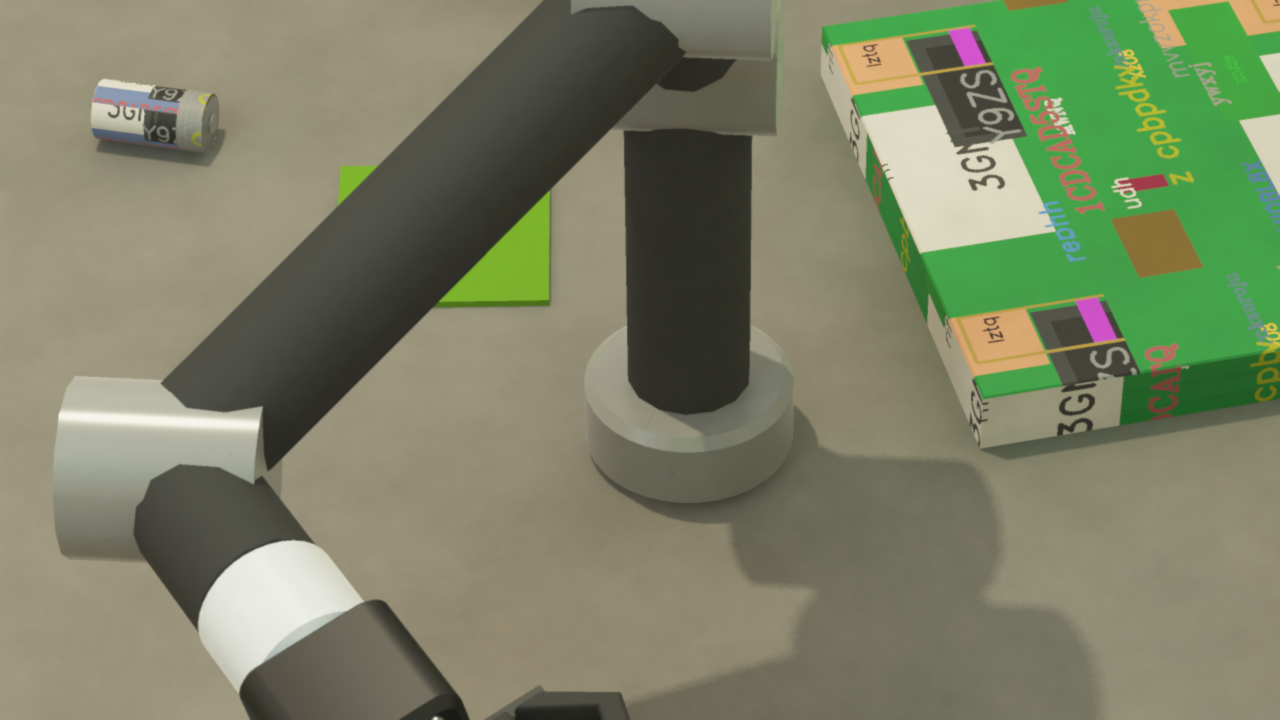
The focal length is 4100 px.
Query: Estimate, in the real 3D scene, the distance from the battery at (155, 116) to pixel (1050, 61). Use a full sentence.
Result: The actual distance between the battery at (155, 116) and pixel (1050, 61) is close to 0.39 meters.
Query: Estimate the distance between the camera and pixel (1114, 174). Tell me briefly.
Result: The distance from the camera to pixel (1114, 174) is 1.71 meters.
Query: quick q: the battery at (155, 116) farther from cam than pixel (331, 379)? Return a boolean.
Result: True
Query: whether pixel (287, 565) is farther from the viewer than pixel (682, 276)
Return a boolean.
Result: False
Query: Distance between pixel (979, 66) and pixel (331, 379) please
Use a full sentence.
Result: The direct distance between pixel (979, 66) and pixel (331, 379) works out to 0.47 meters.
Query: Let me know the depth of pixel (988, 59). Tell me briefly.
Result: The camera is separated from pixel (988, 59) by 1.77 meters.
